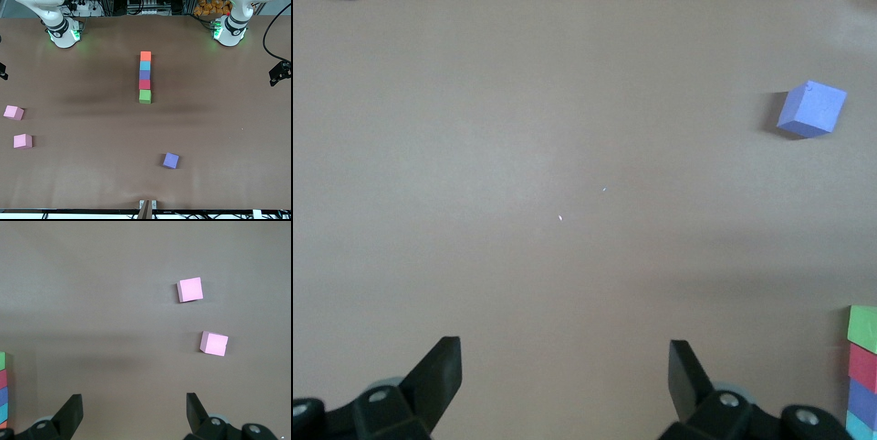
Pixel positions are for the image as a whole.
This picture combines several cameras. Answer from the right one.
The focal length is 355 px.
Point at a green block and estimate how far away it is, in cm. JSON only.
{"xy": [863, 324], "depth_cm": 57.0}
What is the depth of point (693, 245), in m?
0.605
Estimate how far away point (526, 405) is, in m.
0.641
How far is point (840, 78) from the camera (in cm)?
57.3
